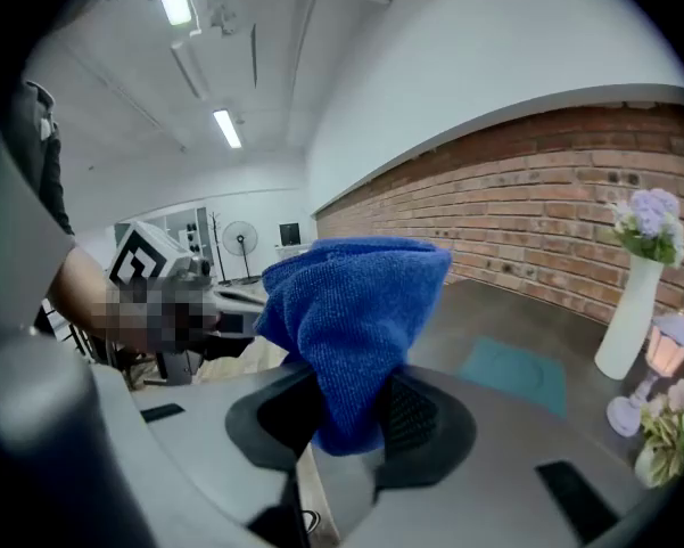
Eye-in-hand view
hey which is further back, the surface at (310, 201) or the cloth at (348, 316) The surface at (310, 201)
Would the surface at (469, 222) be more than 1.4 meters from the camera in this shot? No
